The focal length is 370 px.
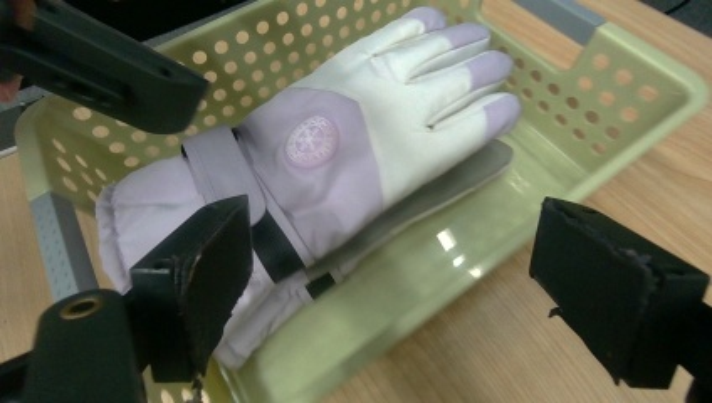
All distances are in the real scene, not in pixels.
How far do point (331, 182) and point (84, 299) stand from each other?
0.427 feet

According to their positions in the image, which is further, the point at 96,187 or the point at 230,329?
the point at 96,187

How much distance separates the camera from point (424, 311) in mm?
133

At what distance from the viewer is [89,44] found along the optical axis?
100mm

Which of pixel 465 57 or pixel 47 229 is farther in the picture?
pixel 465 57

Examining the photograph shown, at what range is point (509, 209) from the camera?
23.5 cm

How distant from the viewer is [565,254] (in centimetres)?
7.9

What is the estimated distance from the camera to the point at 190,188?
0.628 ft

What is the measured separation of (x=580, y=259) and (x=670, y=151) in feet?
0.82

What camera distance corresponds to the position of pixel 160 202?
189 mm

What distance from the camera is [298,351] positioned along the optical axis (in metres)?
0.20

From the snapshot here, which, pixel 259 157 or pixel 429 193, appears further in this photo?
pixel 429 193

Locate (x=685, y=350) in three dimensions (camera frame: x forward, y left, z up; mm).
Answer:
(63, -57, -26)

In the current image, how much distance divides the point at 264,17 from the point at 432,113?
129 mm

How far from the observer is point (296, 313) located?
0.697 feet

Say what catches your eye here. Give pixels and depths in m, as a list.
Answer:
- basket (638, 93): 0.195 m
- glove (370, 126): 0.189 m
- grey palm (454, 183): 0.227 m

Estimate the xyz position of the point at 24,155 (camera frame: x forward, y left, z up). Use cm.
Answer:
(18.4, 16.8, 2.3)

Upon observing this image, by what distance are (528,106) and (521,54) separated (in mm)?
37
